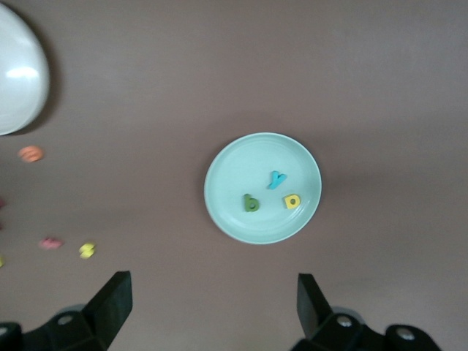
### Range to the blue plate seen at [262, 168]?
49.0 cm

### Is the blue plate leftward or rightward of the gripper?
right

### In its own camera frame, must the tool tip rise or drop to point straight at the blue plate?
up

